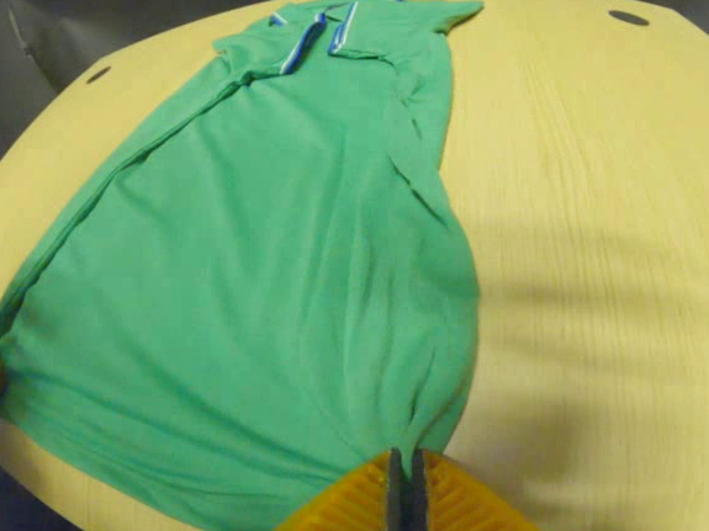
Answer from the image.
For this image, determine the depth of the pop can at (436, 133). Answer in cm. I can't spot any pop can.
Are the camera and the green shirt at (262, 253) less than 40 centimetres apart? Return a boolean. true
